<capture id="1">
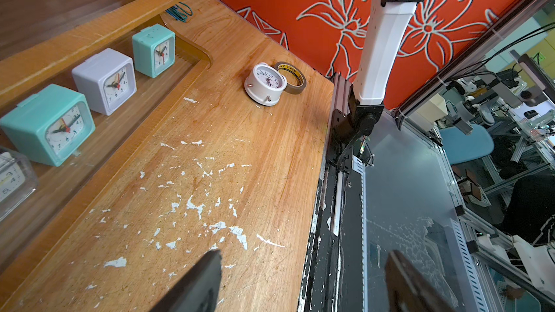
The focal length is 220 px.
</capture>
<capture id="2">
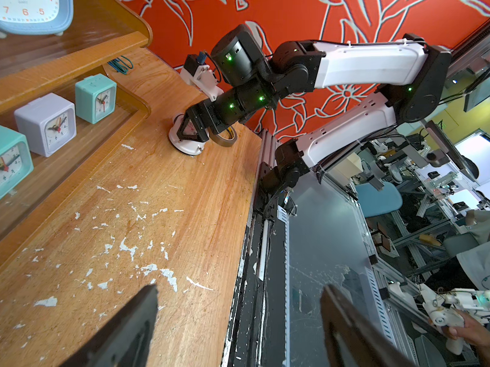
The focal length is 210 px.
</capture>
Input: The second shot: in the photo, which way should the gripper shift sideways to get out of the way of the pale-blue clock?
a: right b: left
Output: a
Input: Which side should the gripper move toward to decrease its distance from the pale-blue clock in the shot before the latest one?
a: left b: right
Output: a
